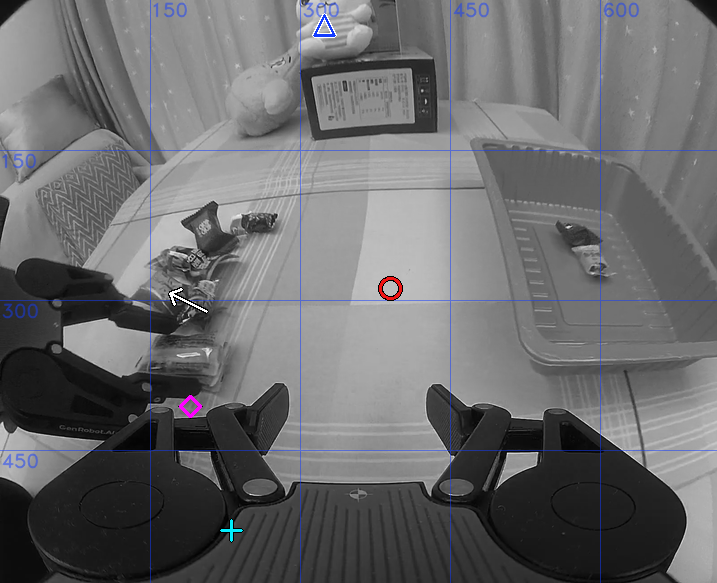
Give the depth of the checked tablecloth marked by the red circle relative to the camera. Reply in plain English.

In this image, the depth of the checked tablecloth marked by the red circle is roughly 27.5 centimeters.

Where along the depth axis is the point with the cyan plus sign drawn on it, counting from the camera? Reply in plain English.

Seen from the camera, the point with the cyan plus sign drawn on it lies at a depth of 4.4 centimeters.

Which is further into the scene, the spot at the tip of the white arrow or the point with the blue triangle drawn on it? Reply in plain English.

Of the spot at the tip of the white arrow and the point with the blue triangle drawn on it, the one with the larger depth is the point with the blue triangle drawn on it.

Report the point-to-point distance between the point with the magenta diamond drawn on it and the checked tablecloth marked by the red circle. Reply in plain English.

Between the point with the magenta diamond drawn on it and the checked tablecloth marked by the red circle, the distance is 18.3 centimeters.

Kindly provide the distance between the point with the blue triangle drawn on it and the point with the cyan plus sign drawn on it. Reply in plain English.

The distance separating the point with the blue triangle drawn on it and the point with the cyan plus sign drawn on it is roughly 57.6 centimeters.

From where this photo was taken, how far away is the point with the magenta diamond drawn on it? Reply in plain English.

The scene depth at the point with the magenta diamond drawn on it is 22.2 centimeters.

